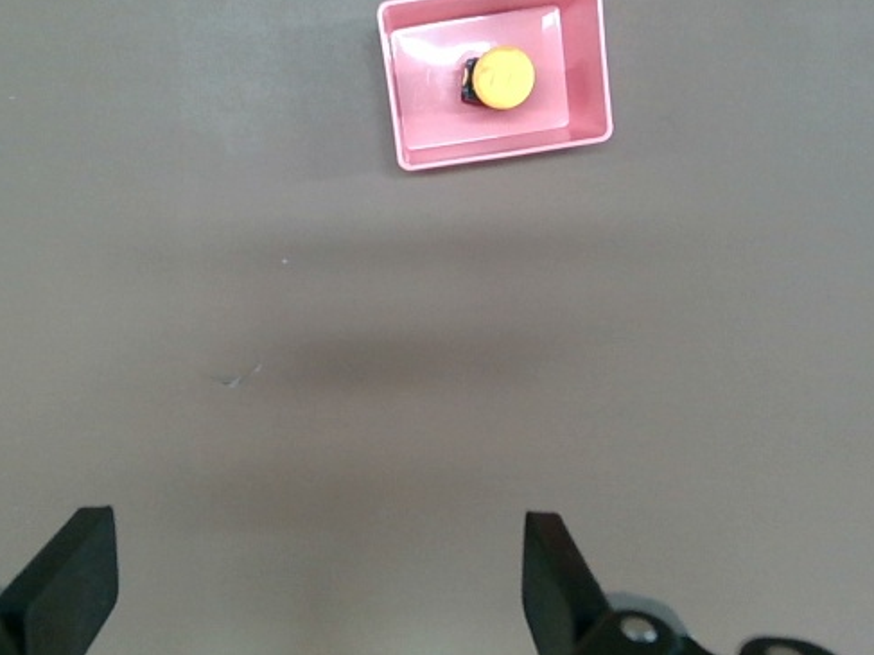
### Down or up in the image: which way moves the gripper toward the pink bin at <550, 15>?
Up.

### In which vertical direction, as seen in the image, should the gripper move to get farther from the yellow button?
Down.

### If the pink bin at <550, 15> stays put, does the gripper need to shift left to align with it?
Nope.

### Looking at the picture, is the yellow button to the right or to the left of the fingertips?
Right.

